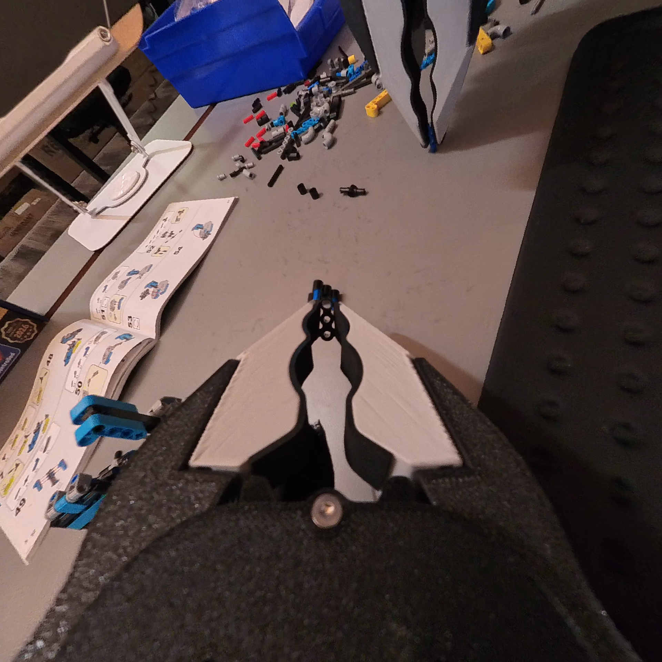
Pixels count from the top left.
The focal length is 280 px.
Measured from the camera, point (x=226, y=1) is 334 millimetres away.
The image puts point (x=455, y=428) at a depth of 72 millimetres.
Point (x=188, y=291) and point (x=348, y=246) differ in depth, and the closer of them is point (x=348, y=246).
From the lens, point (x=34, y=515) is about 223 millimetres away.
